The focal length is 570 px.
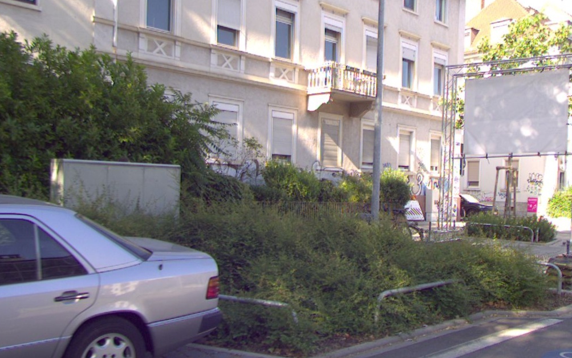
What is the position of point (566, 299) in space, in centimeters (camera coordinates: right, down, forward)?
(419, 172, 829)

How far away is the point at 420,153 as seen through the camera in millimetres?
26739

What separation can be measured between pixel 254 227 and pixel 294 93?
13.7 m

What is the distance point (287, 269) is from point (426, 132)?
2142cm

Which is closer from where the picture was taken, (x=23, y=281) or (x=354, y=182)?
(x=23, y=281)

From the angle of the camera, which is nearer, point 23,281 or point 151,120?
point 23,281

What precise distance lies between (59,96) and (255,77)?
9.61m

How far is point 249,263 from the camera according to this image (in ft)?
25.1

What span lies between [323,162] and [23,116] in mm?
13437

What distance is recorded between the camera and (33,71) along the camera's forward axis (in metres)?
10.6

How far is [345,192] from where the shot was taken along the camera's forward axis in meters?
19.9

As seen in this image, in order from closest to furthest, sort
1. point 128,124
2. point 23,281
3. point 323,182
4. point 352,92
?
1. point 23,281
2. point 128,124
3. point 323,182
4. point 352,92

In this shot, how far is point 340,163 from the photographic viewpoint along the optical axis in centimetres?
2305

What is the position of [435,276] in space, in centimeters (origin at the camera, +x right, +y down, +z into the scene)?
(199, 124, 741)

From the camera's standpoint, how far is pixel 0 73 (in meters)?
10.9

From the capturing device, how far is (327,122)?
2252 cm

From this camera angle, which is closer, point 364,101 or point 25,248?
point 25,248

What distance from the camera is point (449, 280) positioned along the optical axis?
737 cm

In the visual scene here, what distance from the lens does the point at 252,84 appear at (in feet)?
65.7

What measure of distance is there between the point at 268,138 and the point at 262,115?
0.84 m

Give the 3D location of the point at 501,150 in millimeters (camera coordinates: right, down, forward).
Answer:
(4262, -543, 11075)

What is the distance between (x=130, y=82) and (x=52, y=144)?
228 centimetres

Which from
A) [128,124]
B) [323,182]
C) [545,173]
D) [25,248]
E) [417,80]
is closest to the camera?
[25,248]
